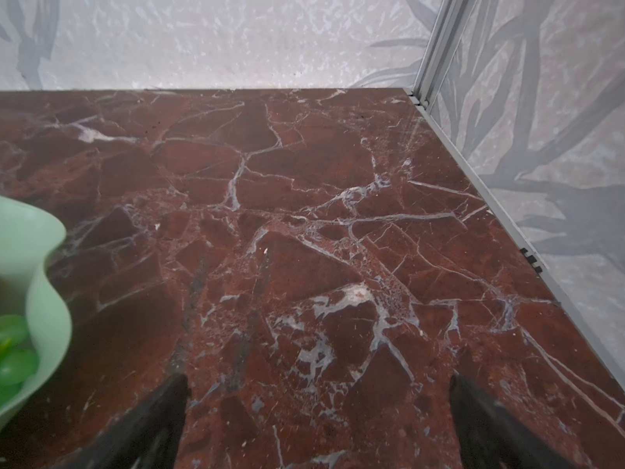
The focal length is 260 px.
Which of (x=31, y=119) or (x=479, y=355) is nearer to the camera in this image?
(x=479, y=355)

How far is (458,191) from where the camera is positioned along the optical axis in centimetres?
30.3

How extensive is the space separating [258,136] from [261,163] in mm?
48

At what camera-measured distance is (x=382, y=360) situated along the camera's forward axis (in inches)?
7.48

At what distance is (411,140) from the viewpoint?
1.160ft

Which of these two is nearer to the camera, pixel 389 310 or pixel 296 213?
pixel 389 310

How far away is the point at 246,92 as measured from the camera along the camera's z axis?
389mm

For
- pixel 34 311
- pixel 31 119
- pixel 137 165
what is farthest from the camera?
pixel 31 119

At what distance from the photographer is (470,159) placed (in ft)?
1.35

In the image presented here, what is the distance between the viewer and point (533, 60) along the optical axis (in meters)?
0.31

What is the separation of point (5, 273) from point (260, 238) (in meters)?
0.17

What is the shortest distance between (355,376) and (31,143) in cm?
40.2

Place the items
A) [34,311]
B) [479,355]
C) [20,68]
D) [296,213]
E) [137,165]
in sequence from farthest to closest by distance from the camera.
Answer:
[20,68] → [137,165] → [296,213] → [479,355] → [34,311]

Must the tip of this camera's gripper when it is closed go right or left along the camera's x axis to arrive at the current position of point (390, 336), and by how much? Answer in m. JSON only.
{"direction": "right", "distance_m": 0.060}

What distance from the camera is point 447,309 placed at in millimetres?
217

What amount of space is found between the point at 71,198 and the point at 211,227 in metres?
0.14

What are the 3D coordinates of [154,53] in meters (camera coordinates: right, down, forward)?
(-0.225, -0.242, 0.381)

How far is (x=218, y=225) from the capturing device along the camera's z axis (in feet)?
0.81

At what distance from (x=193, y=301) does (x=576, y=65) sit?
42.1cm

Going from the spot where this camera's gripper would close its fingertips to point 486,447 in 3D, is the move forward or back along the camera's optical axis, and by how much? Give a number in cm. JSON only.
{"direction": "back", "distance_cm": 2.0}

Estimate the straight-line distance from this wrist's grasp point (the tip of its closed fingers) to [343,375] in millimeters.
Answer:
100

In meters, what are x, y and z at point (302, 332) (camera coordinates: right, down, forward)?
(-0.007, 0.069, 0.198)

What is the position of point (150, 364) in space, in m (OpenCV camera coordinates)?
(-0.107, 0.081, 0.175)

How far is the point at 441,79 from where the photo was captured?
17.60 inches

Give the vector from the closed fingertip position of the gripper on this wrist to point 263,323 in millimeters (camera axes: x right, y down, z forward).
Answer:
(-37, 11, 105)

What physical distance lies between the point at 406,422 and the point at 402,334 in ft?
0.18

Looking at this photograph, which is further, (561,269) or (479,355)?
(561,269)
